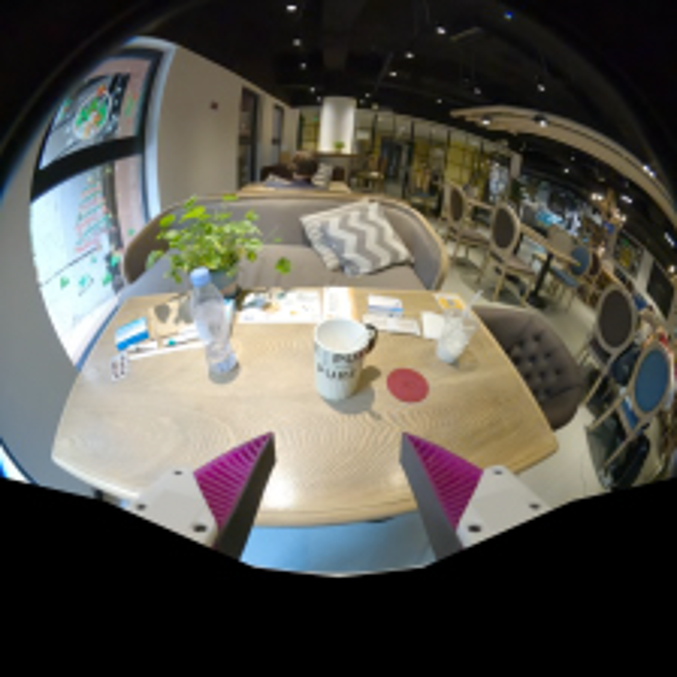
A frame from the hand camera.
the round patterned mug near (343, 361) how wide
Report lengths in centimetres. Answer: That'd be about 7.7 centimetres.
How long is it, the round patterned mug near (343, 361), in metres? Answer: It's 0.134 metres long.
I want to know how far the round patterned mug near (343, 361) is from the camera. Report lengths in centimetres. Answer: Somewhere near 40.5 centimetres.
